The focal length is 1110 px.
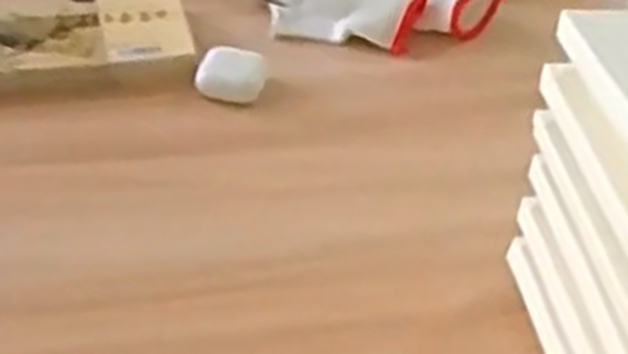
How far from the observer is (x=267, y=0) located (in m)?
0.900

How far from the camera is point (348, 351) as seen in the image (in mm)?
652

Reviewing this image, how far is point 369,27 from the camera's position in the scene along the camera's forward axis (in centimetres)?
87.1

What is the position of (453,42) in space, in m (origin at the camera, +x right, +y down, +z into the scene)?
(0.109, -0.104, 0.879)

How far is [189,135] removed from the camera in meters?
0.779

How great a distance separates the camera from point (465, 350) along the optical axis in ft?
2.148

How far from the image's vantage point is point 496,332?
0.664 metres

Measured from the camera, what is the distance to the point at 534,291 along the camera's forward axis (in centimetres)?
64.8

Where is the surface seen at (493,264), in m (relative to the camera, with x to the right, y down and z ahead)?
(0.114, 0.056, 0.703)

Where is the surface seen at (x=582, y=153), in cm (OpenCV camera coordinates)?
(13.5, -1.1, 55.9)

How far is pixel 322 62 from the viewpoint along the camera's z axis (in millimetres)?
857

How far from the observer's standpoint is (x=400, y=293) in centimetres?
68.8
